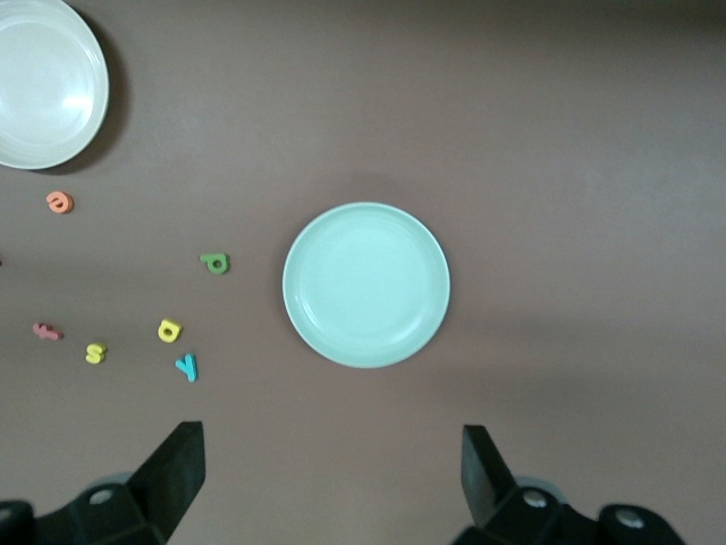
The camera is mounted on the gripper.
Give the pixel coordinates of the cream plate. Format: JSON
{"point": [45, 85]}
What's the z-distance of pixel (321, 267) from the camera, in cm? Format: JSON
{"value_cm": 54.2}
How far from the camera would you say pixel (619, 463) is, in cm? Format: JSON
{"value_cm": 57.6}
